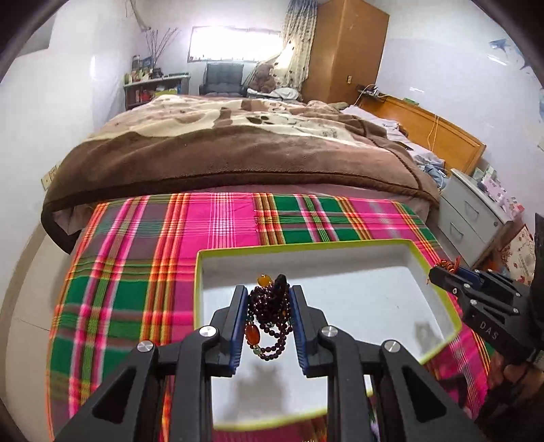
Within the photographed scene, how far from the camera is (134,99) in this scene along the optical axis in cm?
163.1

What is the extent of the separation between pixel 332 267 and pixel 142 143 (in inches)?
25.57

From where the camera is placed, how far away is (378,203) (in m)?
0.37

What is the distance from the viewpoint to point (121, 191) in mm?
465

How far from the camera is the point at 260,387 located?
13.4 cm

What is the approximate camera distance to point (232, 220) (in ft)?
0.89

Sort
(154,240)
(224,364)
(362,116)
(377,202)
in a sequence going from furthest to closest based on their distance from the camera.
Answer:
(362,116)
(377,202)
(154,240)
(224,364)

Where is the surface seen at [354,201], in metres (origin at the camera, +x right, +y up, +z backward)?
(0.156, 0.067, -0.357)

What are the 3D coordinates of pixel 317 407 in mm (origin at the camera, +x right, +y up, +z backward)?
(38, -137, -125)

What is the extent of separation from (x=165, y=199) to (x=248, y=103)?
114.9cm

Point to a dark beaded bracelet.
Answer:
[270, 315]

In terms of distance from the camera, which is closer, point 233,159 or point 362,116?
point 233,159

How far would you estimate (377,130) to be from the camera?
3.672 ft

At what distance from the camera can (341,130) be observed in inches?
39.39

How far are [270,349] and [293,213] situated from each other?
0.22m

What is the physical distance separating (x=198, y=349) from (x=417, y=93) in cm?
212.8

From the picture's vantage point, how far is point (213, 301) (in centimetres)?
18.6

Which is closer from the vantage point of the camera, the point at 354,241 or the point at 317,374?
the point at 317,374
